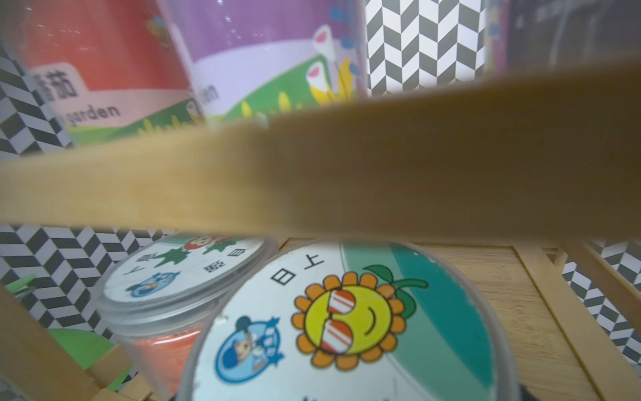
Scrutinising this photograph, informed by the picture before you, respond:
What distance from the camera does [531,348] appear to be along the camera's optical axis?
139 mm

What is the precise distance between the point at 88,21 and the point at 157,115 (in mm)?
30

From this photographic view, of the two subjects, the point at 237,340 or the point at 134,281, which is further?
the point at 134,281

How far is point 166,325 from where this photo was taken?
0.097m

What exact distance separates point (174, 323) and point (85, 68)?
9.7 centimetres

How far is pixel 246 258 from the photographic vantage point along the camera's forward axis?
11.2 centimetres

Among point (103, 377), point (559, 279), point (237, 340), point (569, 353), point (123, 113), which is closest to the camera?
point (237, 340)

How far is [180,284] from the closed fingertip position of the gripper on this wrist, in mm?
74

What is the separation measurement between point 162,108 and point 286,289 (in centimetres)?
8.9

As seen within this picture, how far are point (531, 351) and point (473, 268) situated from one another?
0.074 metres

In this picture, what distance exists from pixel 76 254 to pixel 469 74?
28.30 inches

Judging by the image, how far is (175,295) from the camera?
3.77 inches

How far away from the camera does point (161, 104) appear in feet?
0.311

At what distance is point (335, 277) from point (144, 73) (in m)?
0.108

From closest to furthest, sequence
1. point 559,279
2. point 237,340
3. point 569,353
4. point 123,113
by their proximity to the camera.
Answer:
point 237,340 < point 123,113 < point 569,353 < point 559,279

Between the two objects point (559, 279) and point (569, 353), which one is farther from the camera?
point (559, 279)

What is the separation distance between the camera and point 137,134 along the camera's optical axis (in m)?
0.091

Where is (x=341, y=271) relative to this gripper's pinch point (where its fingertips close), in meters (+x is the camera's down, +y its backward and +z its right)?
(-0.028, 0.005, 0.001)

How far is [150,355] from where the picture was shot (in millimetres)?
101

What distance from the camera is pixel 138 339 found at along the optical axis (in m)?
0.098

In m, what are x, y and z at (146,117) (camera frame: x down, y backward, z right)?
(-0.036, -0.092, -0.079)

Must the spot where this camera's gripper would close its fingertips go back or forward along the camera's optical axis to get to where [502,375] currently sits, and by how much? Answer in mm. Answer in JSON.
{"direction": "back", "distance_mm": 42}

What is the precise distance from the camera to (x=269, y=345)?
0.064 m

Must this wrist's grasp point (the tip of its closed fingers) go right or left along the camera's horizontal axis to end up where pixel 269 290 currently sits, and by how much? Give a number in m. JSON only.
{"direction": "left", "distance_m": 0.027}

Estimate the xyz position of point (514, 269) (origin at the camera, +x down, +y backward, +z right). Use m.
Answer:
(0.047, -0.196, 0.154)

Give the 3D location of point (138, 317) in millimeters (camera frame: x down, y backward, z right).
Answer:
(42, -95, -85)
